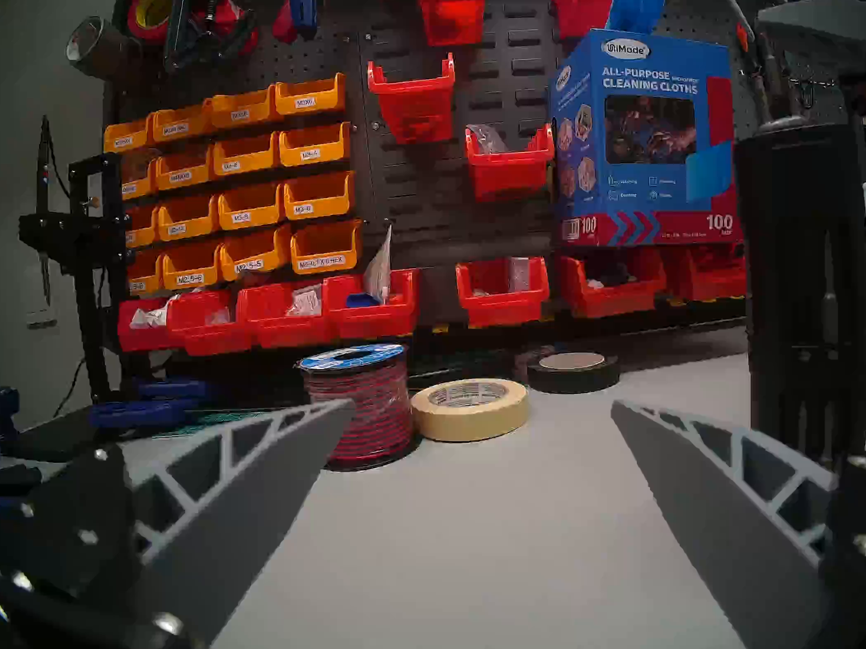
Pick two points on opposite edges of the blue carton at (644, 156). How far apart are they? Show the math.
Physical span ≈ 23.4 cm
Endpoints: (636, 34), (650, 244)
Span in the image = √((650 − 636)² + (244 − 34)²) = 210 px
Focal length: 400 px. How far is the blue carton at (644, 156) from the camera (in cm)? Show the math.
Depth = focal length × physical span / span in the image = 400 × 23.4 / 210 = 44.6 cm
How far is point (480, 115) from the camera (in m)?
0.619
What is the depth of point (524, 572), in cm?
18.8
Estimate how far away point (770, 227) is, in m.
0.166
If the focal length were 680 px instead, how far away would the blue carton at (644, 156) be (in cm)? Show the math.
Depth = focal length × physical span / span in the image = 680 × 23.4 / 210 = 75.8 cm
